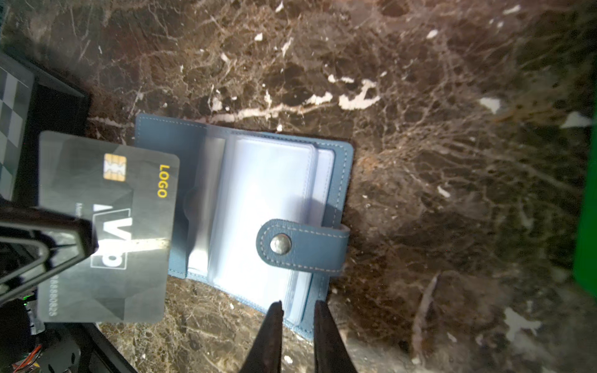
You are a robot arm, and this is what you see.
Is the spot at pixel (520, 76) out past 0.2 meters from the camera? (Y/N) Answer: N
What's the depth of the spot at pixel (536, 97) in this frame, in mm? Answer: 86
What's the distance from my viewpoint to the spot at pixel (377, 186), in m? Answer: 0.109
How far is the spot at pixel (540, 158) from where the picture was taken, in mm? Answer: 85
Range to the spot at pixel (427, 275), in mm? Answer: 101
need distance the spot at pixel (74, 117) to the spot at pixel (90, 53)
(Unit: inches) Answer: 2.5
